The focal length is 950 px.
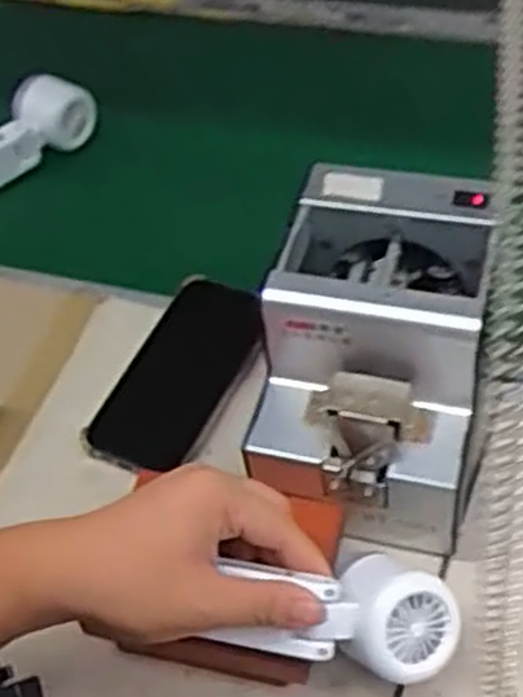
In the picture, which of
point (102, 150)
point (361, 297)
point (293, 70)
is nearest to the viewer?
point (361, 297)

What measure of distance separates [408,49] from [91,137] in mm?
373

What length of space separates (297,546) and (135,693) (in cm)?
13.9

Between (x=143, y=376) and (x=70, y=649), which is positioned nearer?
(x=70, y=649)

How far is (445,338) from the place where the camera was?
0.516 m

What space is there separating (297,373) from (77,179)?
0.501 metres

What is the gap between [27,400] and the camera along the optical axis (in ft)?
2.627

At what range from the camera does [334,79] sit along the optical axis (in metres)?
1.170

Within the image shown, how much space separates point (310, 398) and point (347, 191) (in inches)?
5.14

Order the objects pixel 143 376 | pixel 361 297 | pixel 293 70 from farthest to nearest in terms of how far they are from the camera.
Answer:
1. pixel 293 70
2. pixel 143 376
3. pixel 361 297

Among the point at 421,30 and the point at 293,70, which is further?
the point at 293,70

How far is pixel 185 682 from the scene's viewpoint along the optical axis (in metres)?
0.547

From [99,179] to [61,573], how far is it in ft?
1.951

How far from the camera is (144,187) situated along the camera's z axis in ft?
3.216

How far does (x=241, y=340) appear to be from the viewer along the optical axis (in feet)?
2.356

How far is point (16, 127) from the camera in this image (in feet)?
2.997

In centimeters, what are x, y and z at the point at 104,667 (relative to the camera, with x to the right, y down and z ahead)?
(-9.3, 18.8, 55.8)

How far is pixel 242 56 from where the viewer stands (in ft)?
3.863

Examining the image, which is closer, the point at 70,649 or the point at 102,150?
the point at 70,649

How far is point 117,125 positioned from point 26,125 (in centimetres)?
9.1

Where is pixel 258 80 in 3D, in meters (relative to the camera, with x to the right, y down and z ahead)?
(-0.004, -0.336, 1.191)

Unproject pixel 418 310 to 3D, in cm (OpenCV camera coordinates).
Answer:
(8.6, -2.1, 51.4)

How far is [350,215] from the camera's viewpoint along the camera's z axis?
1.908 feet
